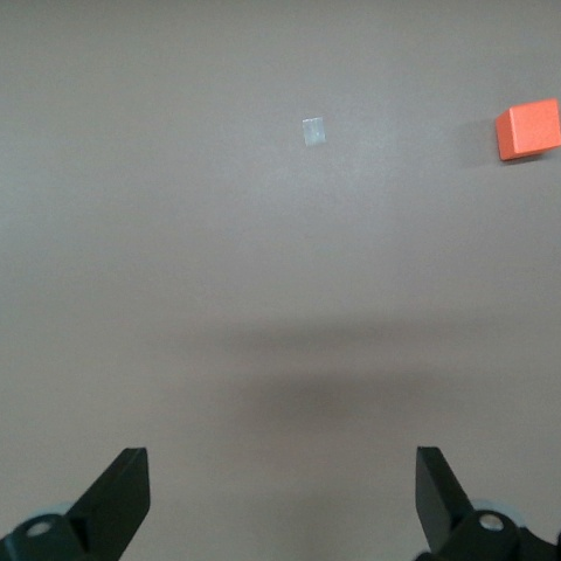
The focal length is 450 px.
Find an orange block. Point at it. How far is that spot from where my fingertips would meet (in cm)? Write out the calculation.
Where the fingertips would meet: pixel (283, 456), depth ~ 16.4 cm
Orange block: pixel (528, 127), depth ~ 47.6 cm
Forward = object depth - fingertip depth = 47.6 - 16.4 = 31.2 cm
Right of the fingertips ~ 24.0 cm
Down from the fingertips ~ -22.9 cm
Total distance = sqrt(forward**2 + right**2 + down**2) = sqrt(31.2**2 + 24.0**2 + (-22.9)**2) = 45.5 cm
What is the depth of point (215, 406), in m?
0.591
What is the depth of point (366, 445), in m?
0.582
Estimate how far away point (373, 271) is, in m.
0.551
